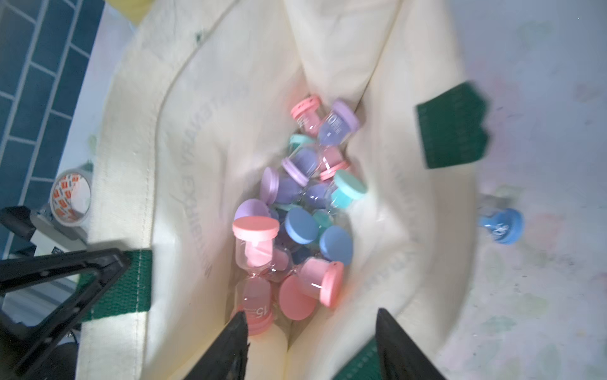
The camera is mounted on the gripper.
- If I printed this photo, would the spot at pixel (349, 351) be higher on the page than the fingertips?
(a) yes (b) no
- b
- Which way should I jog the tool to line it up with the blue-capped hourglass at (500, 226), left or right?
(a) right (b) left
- a
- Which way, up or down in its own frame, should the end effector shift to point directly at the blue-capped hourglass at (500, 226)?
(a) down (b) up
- a
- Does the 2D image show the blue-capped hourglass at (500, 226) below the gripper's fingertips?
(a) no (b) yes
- a
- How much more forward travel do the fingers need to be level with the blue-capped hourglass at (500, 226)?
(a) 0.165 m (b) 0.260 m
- a
